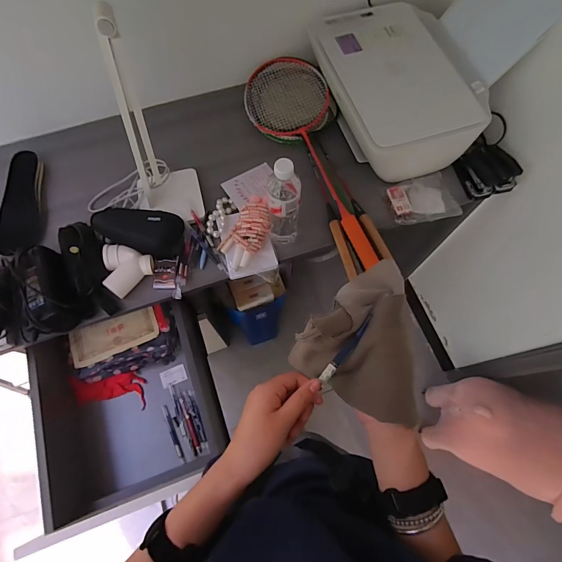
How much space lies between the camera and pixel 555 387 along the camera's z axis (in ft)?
3.973

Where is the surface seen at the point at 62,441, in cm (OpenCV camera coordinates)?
(-45.5, 33.5, 71.2)

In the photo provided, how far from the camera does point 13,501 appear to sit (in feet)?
4.146

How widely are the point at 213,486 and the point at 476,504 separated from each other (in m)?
1.450

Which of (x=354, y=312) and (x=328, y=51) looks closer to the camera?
(x=354, y=312)

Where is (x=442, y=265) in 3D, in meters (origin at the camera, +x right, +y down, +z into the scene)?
(0.577, -0.055, 1.221)

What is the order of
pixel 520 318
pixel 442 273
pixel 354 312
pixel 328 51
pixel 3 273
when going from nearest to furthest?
pixel 354 312 → pixel 3 273 → pixel 328 51 → pixel 520 318 → pixel 442 273

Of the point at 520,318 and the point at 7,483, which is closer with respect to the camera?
the point at 520,318

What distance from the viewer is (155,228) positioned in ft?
2.420

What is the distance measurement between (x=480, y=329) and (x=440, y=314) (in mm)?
192

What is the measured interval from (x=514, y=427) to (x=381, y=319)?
1.033 metres

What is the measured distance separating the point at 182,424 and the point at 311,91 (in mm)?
875

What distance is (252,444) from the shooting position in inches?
12.58

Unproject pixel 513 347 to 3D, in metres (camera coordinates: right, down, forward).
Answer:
(0.693, 0.198, 1.017)

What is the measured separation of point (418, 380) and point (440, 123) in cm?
118.0

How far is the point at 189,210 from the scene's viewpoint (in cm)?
75.7

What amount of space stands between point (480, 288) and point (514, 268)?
0.170 meters

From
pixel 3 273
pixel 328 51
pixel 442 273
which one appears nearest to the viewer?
pixel 3 273

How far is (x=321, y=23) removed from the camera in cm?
82.1

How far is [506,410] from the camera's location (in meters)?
1.040

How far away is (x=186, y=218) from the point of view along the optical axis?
0.751 m

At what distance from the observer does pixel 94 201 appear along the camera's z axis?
2.583 ft

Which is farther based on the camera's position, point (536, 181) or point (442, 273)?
point (442, 273)
